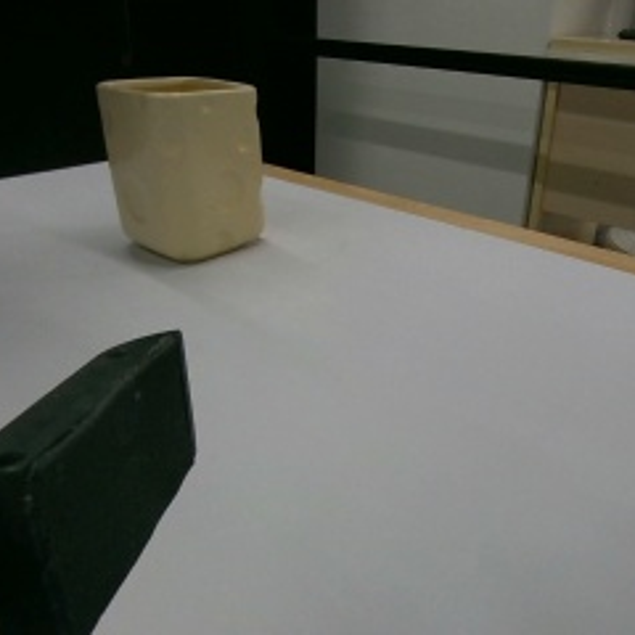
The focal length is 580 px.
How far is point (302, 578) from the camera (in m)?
0.177
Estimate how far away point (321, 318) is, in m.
0.332
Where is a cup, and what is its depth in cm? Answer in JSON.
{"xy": [181, 125], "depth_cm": 34.6}
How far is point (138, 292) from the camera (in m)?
0.351
